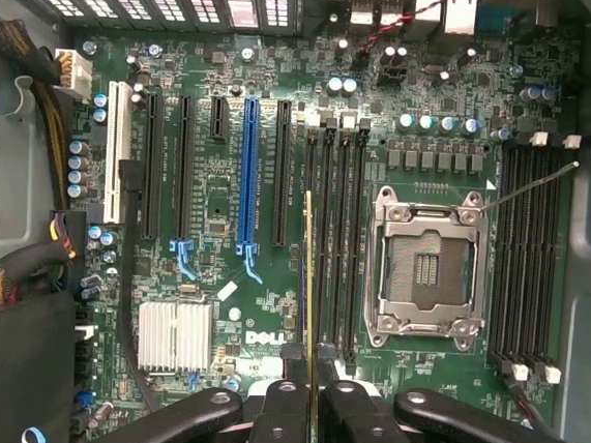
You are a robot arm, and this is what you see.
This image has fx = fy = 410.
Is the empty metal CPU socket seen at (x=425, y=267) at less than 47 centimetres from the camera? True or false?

true

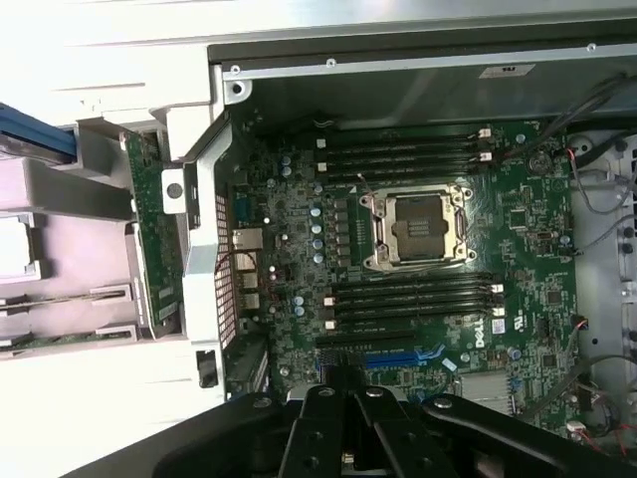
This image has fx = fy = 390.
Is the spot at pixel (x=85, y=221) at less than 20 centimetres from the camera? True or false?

false

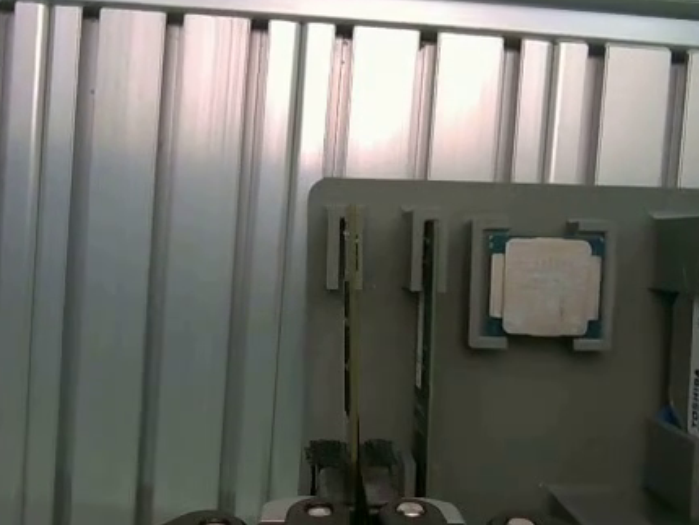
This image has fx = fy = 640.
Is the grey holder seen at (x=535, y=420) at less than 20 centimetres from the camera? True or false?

false

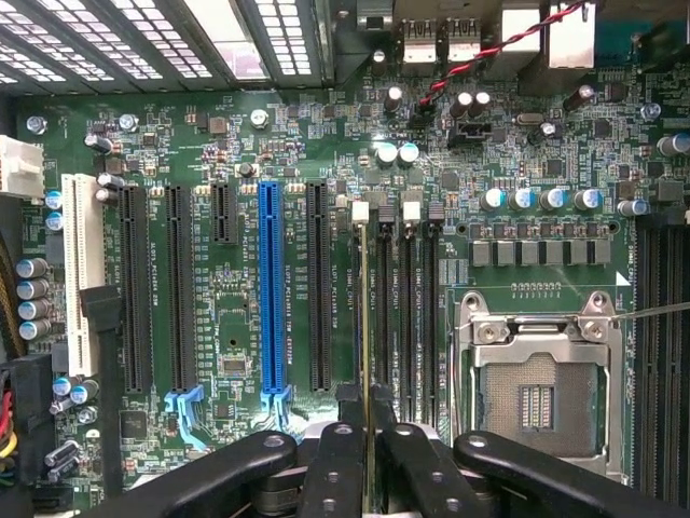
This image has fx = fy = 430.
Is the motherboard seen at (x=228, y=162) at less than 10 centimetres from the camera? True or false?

false

